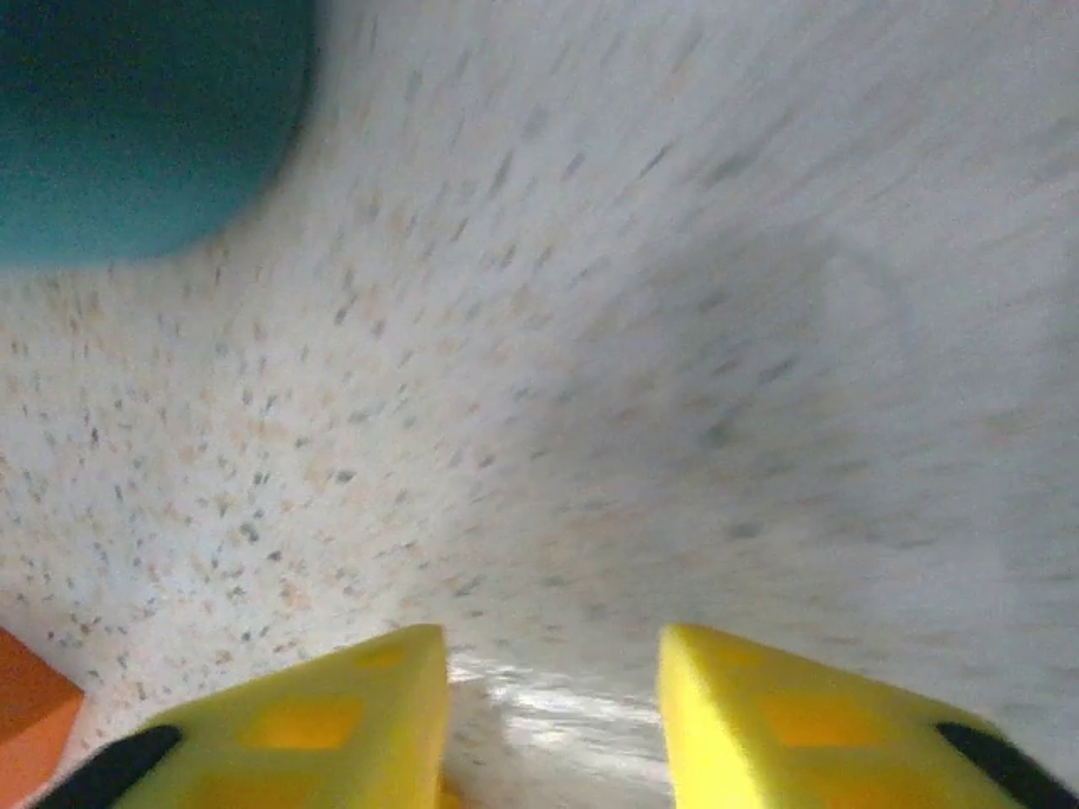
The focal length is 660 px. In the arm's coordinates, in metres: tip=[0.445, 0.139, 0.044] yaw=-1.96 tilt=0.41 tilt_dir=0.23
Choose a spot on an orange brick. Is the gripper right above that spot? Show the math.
Orange brick: pixel (39, 700)
Spot straight below the gripper: (592, 574)
Error right in the picture ≈ -0.135 m
Error up in the picture ≈ -0.041 m
Picture right, in the arm's axes = (cos(yaw), sin(yaw)) = (cos(-1.96), sin(-1.96)) = (-0.379, -0.925)
Picture up, in the arm's axes = (-sin(yaw), cos(yaw)) = (0.925, -0.379)
Move = error right × picture right + error up × picture up = -0.135 × (-0.379, -0.925) + (-0.041) × (0.925, -0.379) = (0.013, 0.140) m
Target = tip + move = (0.445, 0.139) + (0.013, 0.140) = (0.458, 0.279) m
Length of the move = √(0.013² + 0.140²) = 0.141 m
Lined up (within 0.02 m)? 0.141 ≥ 0.02, so no
